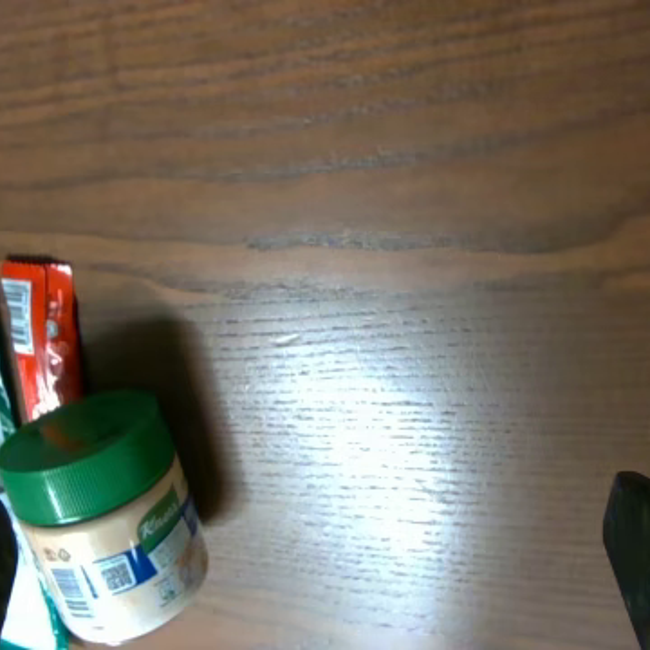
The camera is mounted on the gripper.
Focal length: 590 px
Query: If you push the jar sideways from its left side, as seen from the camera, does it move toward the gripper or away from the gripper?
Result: toward the gripper
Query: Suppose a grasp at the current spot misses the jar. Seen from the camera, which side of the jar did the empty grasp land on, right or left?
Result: right
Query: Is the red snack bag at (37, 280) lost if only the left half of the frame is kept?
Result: no
